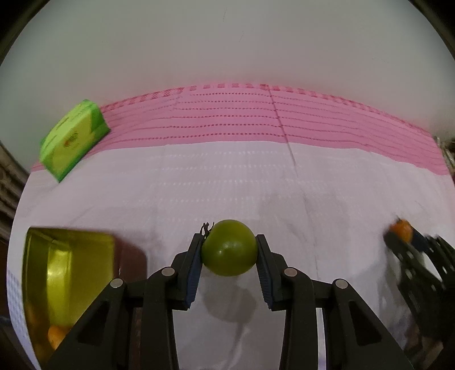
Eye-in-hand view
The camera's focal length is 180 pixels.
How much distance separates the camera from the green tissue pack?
18.7 centimeters
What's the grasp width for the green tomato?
3.4 centimeters
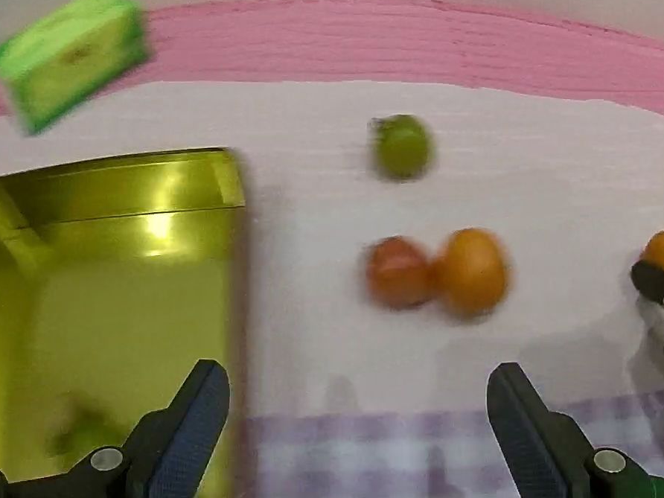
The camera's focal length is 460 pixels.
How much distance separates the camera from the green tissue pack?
29.6 centimeters
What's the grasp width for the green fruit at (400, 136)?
3.2 centimeters
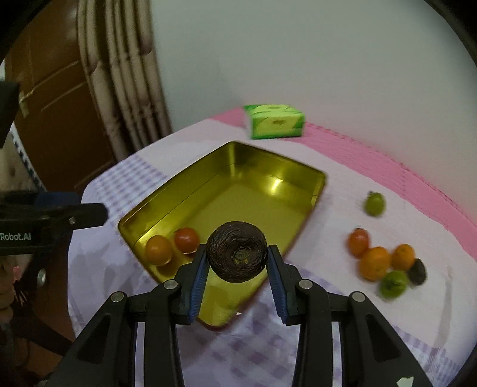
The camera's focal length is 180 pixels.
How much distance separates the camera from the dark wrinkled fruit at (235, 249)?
10.6 centimeters
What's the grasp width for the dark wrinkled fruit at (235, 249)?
3.7 centimeters
